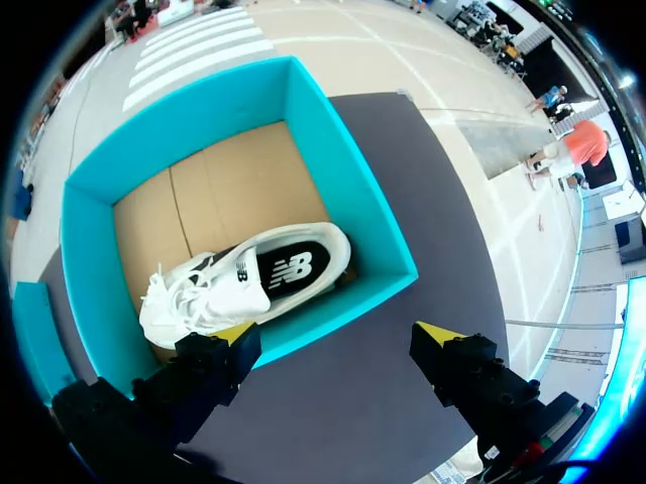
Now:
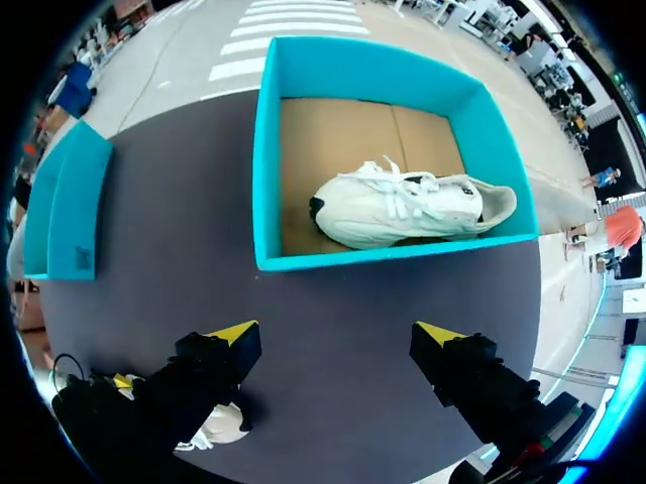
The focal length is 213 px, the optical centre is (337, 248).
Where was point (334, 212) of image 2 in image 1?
[151, 335]
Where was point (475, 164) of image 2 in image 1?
[321, 178]
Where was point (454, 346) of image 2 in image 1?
on the gripper
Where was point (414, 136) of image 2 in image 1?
[232, 178]
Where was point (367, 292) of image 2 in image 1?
hidden
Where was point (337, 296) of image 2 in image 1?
hidden
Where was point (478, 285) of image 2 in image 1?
[372, 326]
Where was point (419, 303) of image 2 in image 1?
[288, 371]
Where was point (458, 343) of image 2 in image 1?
on the gripper
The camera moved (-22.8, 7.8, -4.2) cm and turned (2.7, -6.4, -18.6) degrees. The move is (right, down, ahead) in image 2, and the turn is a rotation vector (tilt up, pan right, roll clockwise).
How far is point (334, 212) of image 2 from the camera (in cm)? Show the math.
In image 1: (151, 335)
Lens distortion: too large to triangulate
Depth by eye ≈ 23.3 cm
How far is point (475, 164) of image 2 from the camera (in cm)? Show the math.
In image 1: (321, 178)
Lens distortion: too large to triangulate
Depth by eye ≈ 32.3 cm
